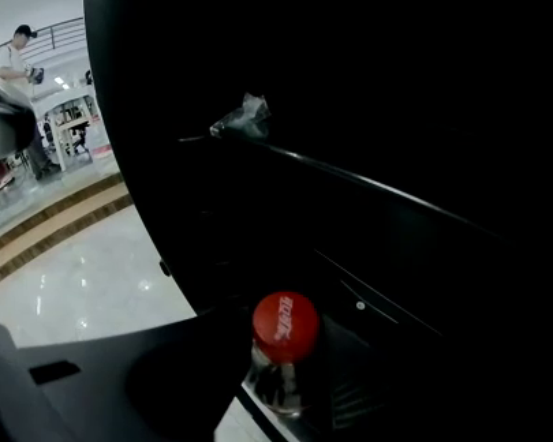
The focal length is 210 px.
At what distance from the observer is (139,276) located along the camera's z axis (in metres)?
0.958

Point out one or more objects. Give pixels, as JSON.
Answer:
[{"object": "soda bottle", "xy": [286, 325]}]

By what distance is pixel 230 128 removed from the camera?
162 millimetres

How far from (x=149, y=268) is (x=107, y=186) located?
1.223 meters

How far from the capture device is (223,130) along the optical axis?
16.0 centimetres

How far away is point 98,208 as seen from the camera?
54.19 inches

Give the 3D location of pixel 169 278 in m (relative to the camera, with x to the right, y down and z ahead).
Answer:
(-0.520, 0.287, 0.941)

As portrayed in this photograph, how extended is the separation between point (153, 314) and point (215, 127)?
91.9cm

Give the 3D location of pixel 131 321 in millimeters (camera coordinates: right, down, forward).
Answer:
(-626, 439, 753)

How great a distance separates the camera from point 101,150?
1.503 meters

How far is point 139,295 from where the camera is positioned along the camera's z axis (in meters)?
0.863

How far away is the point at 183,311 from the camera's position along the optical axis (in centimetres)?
79.6

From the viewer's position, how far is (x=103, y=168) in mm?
1584
